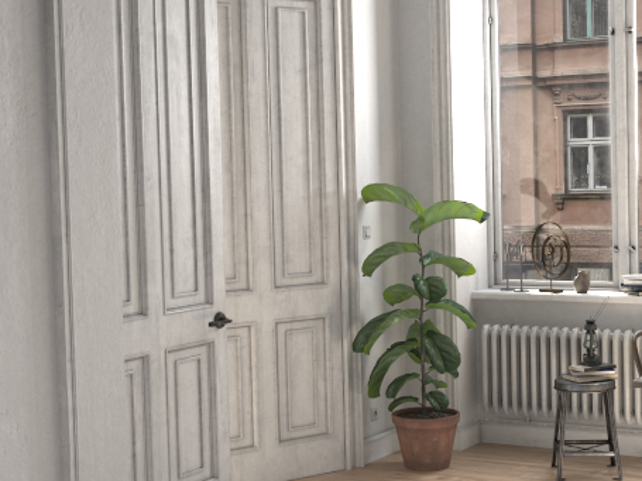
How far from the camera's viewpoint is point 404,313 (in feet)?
23.1

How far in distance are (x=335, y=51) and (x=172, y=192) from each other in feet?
5.44

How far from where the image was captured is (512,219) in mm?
7844

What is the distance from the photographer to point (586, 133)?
756 centimetres

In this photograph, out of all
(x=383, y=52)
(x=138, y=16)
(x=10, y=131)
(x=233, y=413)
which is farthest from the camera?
(x=383, y=52)

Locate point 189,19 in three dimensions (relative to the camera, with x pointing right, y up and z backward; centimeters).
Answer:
(-62, 105, -597)

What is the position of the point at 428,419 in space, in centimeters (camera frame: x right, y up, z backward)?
(60, -100, -695)

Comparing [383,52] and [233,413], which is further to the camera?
[383,52]

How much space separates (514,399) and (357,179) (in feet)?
5.33

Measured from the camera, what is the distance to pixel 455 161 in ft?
24.6

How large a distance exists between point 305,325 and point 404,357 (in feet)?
3.21

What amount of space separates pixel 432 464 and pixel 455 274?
1.18 meters

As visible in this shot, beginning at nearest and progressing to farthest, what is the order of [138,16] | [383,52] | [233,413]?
[138,16] < [233,413] < [383,52]

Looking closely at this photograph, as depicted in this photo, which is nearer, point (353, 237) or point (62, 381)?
point (62, 381)

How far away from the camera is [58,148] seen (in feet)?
16.8

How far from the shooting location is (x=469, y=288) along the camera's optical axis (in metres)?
7.67

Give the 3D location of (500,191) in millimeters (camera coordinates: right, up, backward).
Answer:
(1134, 312, -7866)

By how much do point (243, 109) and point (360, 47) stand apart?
934mm

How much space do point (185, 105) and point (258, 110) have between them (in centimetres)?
87

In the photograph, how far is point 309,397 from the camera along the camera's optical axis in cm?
703

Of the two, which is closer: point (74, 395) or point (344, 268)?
point (74, 395)

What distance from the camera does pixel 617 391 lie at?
7112mm

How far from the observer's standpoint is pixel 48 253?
16.9 feet
